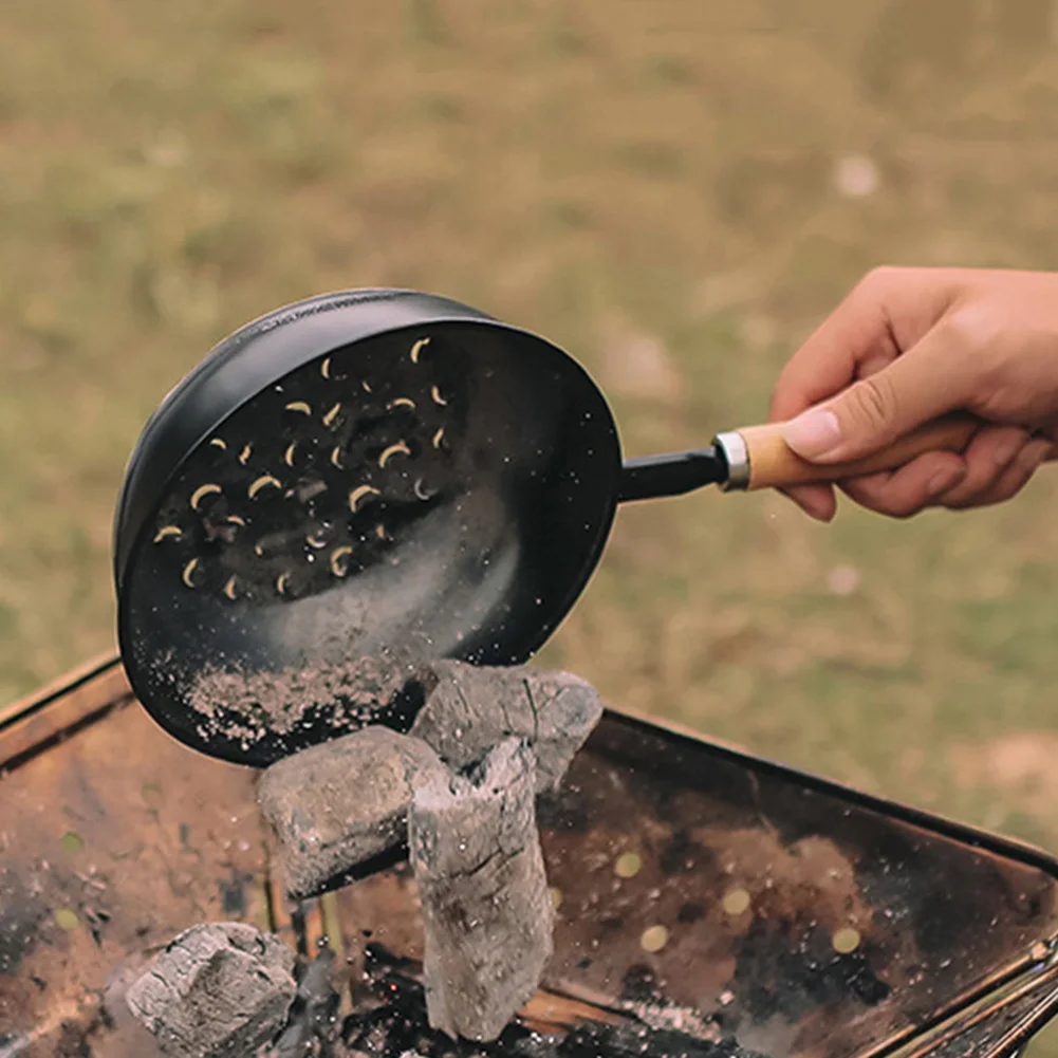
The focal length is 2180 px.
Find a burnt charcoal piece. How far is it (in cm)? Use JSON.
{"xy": [480, 893], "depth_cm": 71.3}
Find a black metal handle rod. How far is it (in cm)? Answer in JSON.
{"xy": [672, 474], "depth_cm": 77.5}
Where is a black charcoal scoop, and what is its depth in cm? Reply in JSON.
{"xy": [374, 512], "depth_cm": 76.5}
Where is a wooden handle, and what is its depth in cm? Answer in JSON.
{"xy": [804, 471], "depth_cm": 80.9}
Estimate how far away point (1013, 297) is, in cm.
82.6
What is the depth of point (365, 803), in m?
0.746
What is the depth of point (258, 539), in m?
0.742
